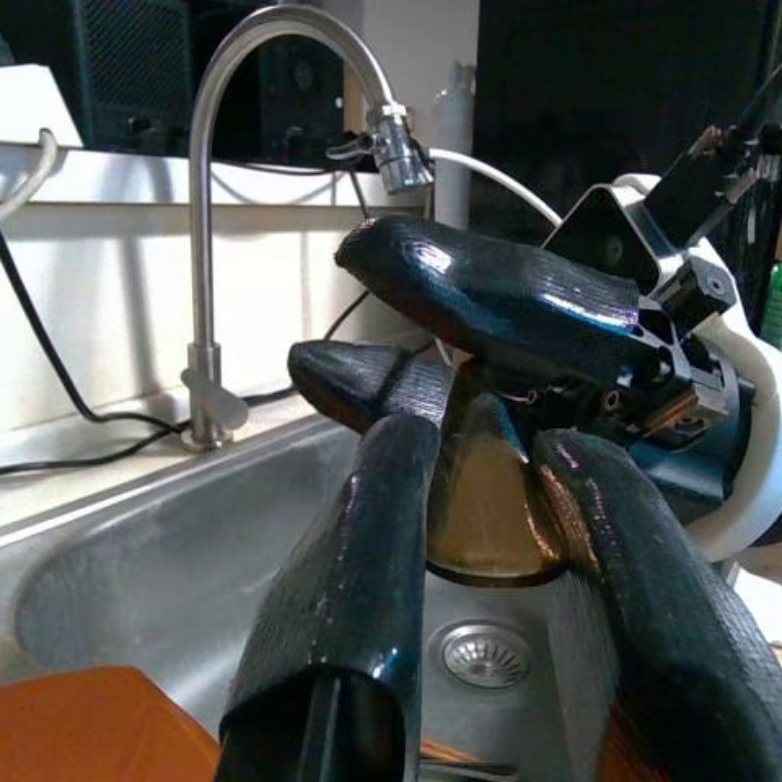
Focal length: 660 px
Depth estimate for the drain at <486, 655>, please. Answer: 61.0 centimeters
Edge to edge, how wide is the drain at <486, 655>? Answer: 8.4 centimeters
